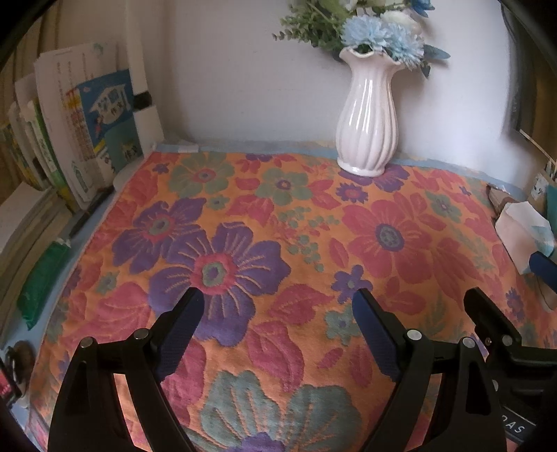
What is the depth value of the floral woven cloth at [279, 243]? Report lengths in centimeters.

18.5 cm

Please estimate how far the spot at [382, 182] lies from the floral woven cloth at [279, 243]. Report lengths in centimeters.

17.8 cm

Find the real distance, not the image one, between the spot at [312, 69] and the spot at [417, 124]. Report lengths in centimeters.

22.5 cm

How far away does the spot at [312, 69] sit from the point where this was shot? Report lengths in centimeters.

27.5 cm

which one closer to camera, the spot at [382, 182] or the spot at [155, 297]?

The spot at [155, 297]

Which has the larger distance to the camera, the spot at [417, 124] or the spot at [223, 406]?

The spot at [417, 124]

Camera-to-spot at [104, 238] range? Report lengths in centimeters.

18.9 cm

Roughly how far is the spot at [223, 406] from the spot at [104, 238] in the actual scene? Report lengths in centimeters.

21.6 cm

